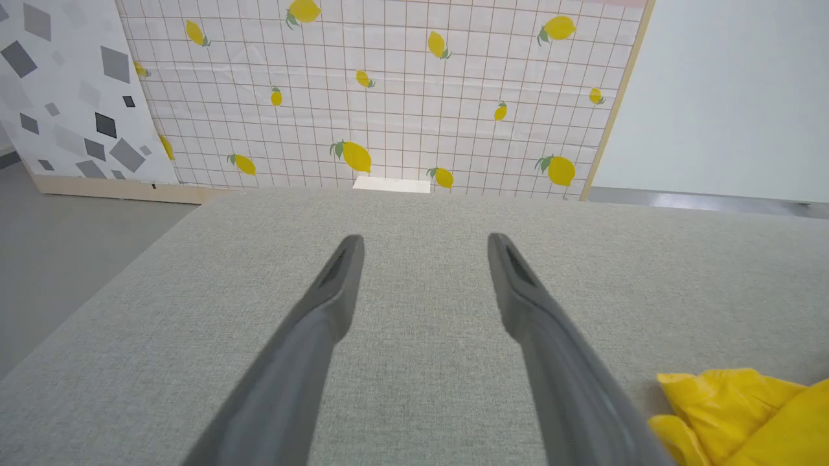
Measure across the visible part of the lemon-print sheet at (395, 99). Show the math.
Actual span ≈ 121.6 cm
Edge pixels: (147, 99), (615, 99)
Apparent span = 615 - 147 = 468 px
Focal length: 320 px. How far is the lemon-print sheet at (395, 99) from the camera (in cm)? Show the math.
Distance from the camera = focal length · actual span / apparent span = 320 · 121.6 / 468 = 83.1 cm
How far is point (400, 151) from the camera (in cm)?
87.6
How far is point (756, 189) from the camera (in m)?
1.063
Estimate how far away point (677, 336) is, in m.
0.222
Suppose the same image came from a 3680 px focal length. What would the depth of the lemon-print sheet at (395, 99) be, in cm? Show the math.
Distance from the camera = focal length · actual span / apparent span = 3680 · 121.6 / 468 = 956.2 cm
